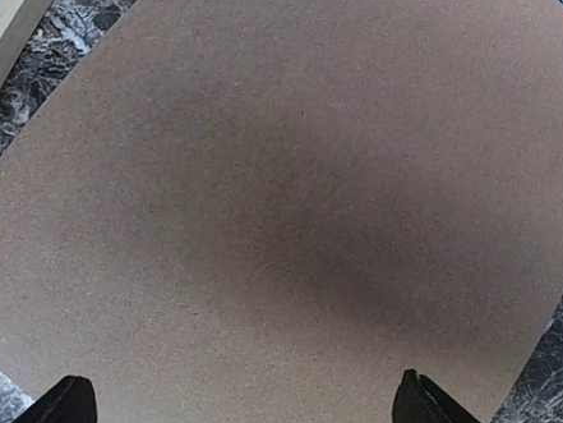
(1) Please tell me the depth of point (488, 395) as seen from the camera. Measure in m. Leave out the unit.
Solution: 0.223
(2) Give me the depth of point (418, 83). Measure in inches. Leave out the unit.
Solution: 9.0
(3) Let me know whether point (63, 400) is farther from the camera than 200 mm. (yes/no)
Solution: No
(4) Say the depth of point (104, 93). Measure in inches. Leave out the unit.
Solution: 7.8
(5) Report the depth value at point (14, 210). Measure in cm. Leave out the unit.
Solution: 18.6
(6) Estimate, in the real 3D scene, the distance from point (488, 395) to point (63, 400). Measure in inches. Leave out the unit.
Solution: 9.1
